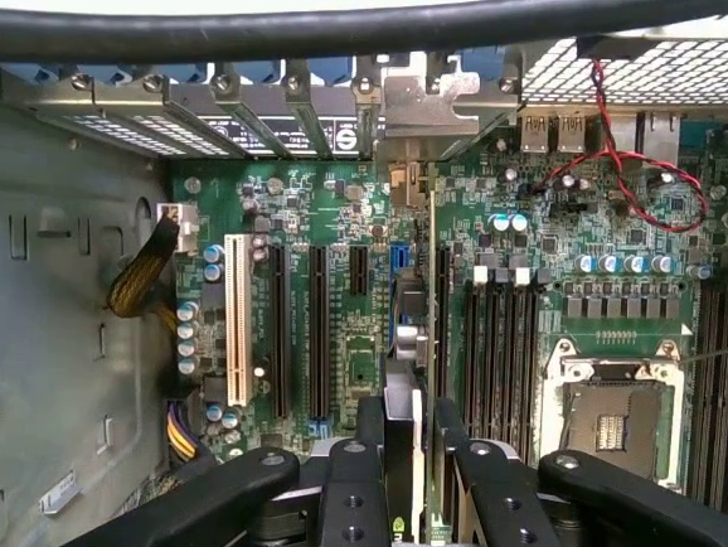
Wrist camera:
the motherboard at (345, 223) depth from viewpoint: 0.256 m
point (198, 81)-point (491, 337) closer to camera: Point (198, 81)
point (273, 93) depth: 0.146 m
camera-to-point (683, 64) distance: 0.162 m
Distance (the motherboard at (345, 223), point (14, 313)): 0.148 m
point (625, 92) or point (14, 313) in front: Point (14, 313)
